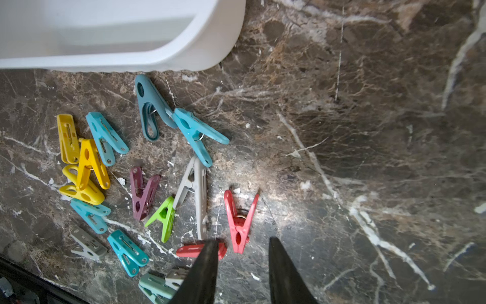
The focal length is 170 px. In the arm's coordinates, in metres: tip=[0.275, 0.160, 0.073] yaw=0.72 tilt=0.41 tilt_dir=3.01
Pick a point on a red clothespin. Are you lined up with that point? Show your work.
Red clothespin: at (239, 219)
Where the gripper would land: (262, 199)
Error right in the image ≈ -0.020 m
Error up in the image ≈ -0.020 m
Image right, in the arm's axes = (cos(yaw), sin(yaw)) = (cos(0.72), sin(0.72)) = (0.752, 0.659)
Image up, in the arm's axes = (-sin(yaw), cos(yaw)) = (-0.659, 0.752)
Move = error right · image right + error up · image up = -0.020 · (0.752, 0.659) + (-0.020) · (-0.659, 0.752) = (-0.002, -0.028) m
Target = tip + move = (0.275, 0.160) + (-0.002, -0.028) = (0.273, 0.132) m
Length of the move = √((-0.002)² + (-0.028)²) = 0.028 m
Lined up (within 0.02 m)? 0.028 ≥ 0.02, so no
